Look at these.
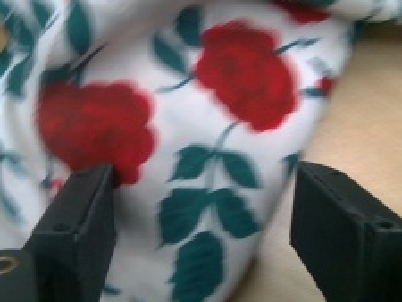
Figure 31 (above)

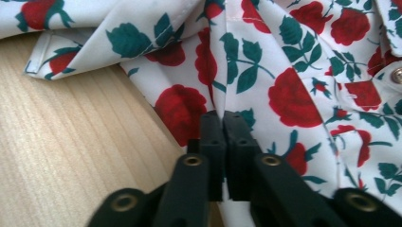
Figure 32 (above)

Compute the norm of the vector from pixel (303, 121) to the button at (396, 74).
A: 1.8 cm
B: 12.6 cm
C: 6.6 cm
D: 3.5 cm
B
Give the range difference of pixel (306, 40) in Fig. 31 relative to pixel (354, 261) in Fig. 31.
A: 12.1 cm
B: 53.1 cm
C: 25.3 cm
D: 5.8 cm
D
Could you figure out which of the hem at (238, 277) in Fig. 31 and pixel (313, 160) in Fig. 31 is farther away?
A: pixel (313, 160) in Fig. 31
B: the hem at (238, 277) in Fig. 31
A
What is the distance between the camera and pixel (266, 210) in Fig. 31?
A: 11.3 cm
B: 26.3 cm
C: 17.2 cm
A
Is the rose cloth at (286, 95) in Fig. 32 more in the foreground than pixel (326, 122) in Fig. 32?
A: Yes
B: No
A
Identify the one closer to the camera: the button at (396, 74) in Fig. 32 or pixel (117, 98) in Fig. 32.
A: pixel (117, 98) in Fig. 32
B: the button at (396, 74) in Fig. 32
A
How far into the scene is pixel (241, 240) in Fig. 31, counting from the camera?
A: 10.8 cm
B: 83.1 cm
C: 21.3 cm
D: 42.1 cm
A
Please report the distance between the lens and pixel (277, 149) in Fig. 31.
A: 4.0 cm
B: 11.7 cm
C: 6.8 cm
B
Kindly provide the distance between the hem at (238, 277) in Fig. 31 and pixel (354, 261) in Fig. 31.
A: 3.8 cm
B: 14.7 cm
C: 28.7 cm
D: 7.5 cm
A
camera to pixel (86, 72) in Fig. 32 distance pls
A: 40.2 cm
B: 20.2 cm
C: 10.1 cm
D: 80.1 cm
C
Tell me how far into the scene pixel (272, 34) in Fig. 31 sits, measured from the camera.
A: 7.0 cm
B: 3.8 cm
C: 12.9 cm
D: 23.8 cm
C
